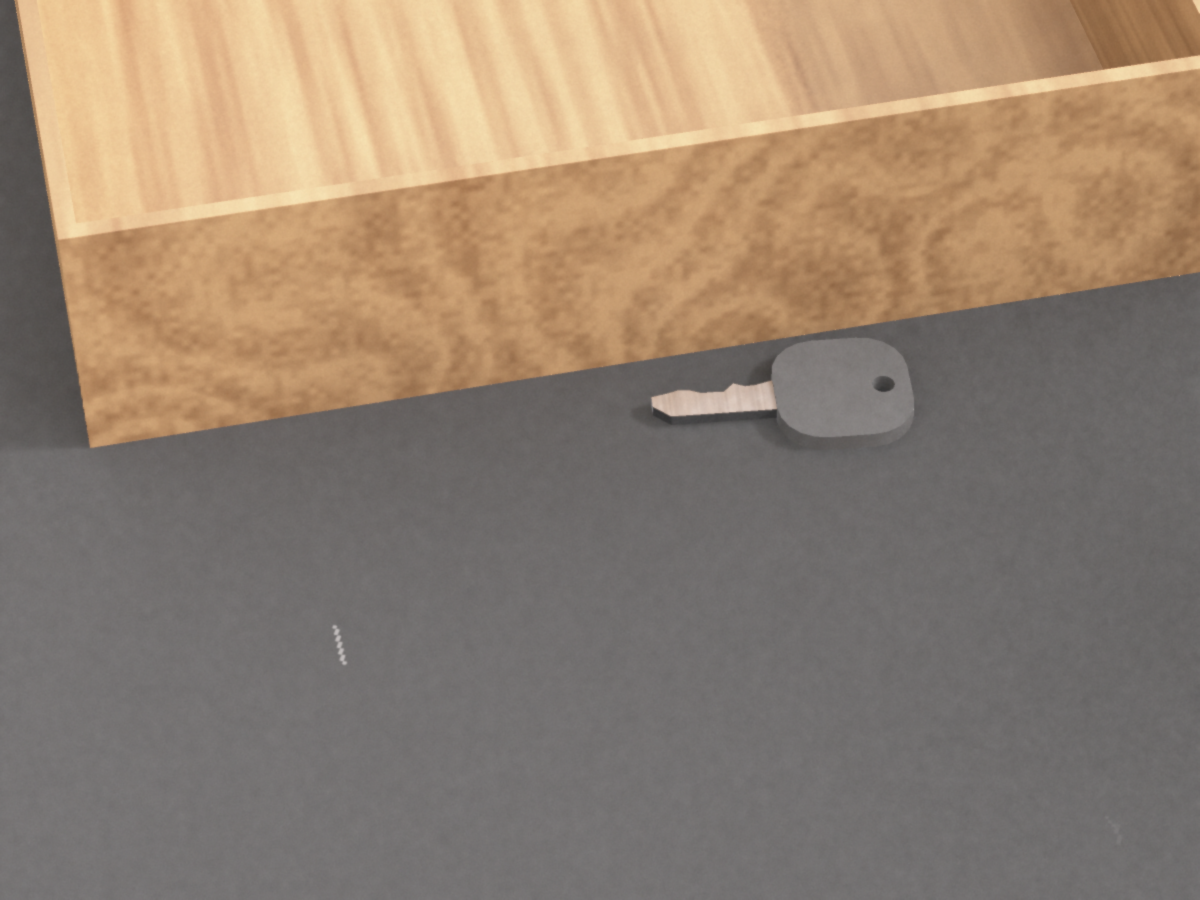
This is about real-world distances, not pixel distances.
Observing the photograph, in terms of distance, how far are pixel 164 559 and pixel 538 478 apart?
0.215 ft

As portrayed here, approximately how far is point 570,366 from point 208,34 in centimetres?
11.5

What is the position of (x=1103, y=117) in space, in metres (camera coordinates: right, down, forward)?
(0.087, -0.058, 0.631)

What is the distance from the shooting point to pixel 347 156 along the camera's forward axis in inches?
26.90

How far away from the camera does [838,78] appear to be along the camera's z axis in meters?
0.698

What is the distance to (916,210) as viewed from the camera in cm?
63.7

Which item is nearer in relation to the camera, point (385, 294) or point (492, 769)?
point (492, 769)

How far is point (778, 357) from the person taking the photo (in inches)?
25.39

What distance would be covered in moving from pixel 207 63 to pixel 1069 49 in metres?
0.166

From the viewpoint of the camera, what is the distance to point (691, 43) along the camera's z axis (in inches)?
27.78

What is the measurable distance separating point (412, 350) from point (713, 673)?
0.083m

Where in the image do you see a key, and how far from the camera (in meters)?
(814, 396), 0.638 meters

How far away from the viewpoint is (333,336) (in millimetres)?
629

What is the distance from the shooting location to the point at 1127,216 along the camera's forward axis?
2.132 ft

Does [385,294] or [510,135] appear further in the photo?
[510,135]

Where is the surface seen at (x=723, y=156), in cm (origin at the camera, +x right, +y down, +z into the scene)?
(2.1, -5.0, 61.9)

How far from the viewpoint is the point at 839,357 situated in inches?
25.38

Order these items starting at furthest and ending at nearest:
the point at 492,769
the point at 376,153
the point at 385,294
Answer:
the point at 376,153 > the point at 385,294 > the point at 492,769
